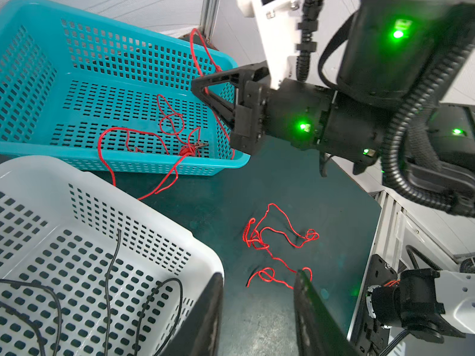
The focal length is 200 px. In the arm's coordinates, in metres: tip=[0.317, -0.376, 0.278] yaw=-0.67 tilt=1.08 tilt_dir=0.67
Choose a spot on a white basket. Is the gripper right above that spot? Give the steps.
White basket: at (51, 214)
Going straight down, the gripper lands at: (190, 300)
Offset right in the picture: about -0.192 m
Offset up in the picture: about 0.086 m
Picture right, in the arm's axes = (cos(yaw), sin(yaw)) = (cos(-0.67), sin(-0.67)) = (0.784, -0.621)
Picture up, in the arm's axes = (-sin(yaw), cos(yaw)) = (0.621, 0.784)
Move = offset right * picture right + offset up * picture up = -0.192 * (0.784, -0.621) + 0.086 * (0.621, 0.784) = (-0.097, 0.187) m
Target = tip + move = (0.317, -0.376) + (-0.097, 0.187) = (0.220, -0.189) m
Distance to move = sqrt((-0.097)^2 + 0.187^2) = 0.211 m
Lined up (within 0.02 m)? 0.211 >= 0.02, so no
